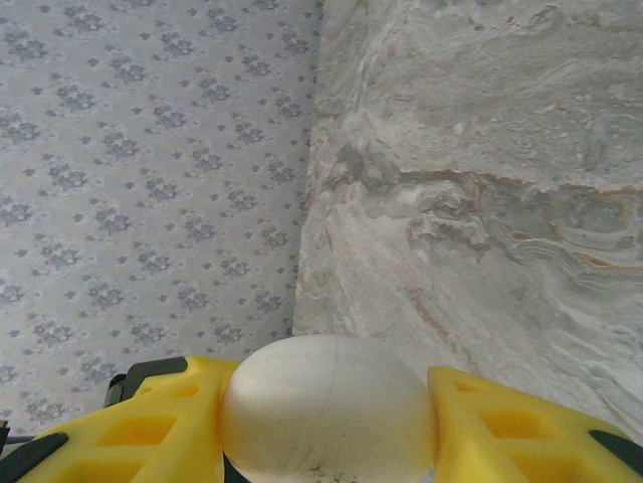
Estimate how far from the lens the spot at <197, 385> is. -> 8.3 centimetres
How far is the spot at <568, 354> from the spot at <607, 293>? -> 4.4 centimetres
Please estimate how far the spot at <422, 119> lies from the spot at <293, 406>. -> 35.9 centimetres
Depth to the spot at <568, 354>, please. -> 23.1 centimetres
Need the farther of the spot at <293, 406> and the spot at <607, 293> from the camera. -> the spot at <607, 293>
Next, the distance between the spot at <549, 365> and the spot at <197, 385>. -> 23.5 centimetres
